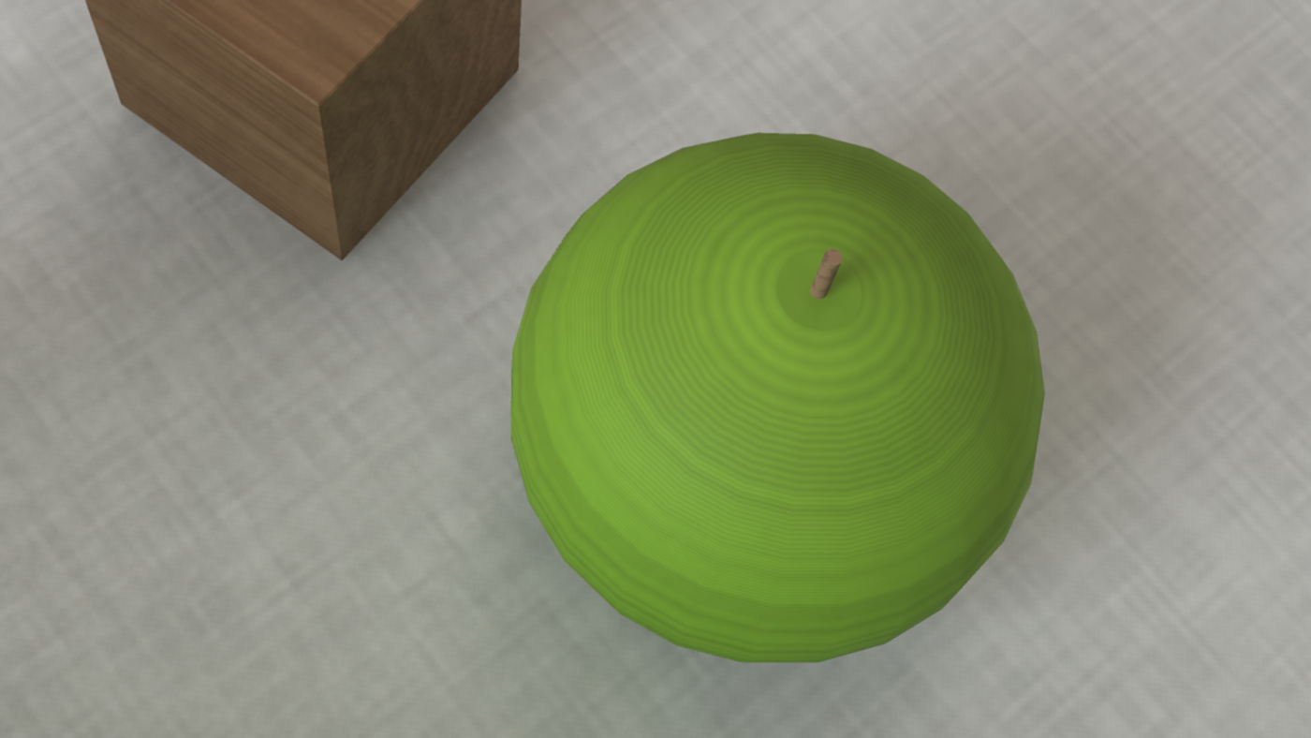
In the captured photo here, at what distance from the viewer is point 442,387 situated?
12.21 inches

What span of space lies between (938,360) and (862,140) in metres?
0.11

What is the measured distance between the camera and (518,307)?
0.32 metres

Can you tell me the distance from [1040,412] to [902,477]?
3.5 cm

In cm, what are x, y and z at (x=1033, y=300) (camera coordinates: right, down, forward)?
(7.3, -1.3, 33.0)

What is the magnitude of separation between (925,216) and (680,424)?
0.05 metres

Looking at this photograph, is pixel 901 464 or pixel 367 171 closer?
pixel 901 464

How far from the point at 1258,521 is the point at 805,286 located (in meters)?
0.13

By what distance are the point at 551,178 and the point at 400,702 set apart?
105 mm

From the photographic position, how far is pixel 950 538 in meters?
0.24

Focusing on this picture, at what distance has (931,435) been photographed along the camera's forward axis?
0.24 m

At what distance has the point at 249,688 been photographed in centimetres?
28.5

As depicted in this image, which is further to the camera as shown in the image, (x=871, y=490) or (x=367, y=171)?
(x=367, y=171)

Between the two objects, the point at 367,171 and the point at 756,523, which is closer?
the point at 756,523

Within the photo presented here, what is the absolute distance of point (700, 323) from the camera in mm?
236

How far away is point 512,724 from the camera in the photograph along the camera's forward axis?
28.7 cm

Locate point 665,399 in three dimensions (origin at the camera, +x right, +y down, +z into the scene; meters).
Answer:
(0.001, 0.004, 0.236)

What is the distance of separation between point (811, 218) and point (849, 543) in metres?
0.05

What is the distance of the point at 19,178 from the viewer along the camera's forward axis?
31.8 centimetres

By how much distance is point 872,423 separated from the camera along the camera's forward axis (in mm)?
234

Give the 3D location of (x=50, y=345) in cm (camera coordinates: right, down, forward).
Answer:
(-10.8, -0.4, 30.6)
